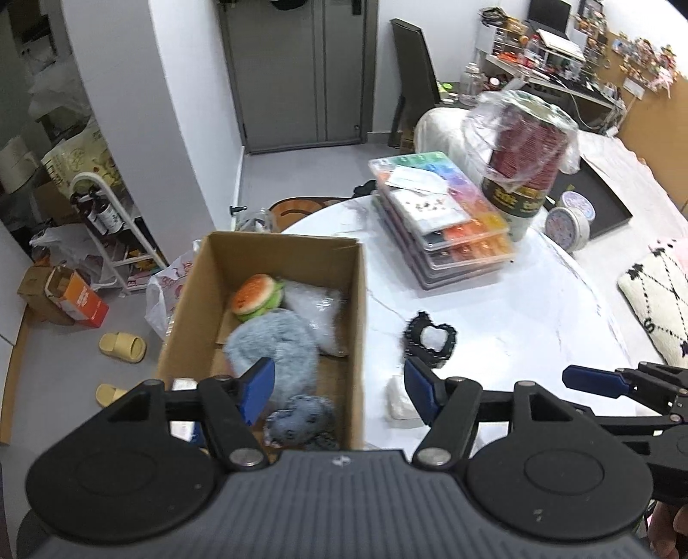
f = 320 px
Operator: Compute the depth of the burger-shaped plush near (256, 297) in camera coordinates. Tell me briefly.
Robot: Around 0.309 metres.
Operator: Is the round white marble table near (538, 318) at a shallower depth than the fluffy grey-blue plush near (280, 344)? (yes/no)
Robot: No.
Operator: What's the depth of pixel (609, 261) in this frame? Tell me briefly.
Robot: Somewhere near 0.748 metres.
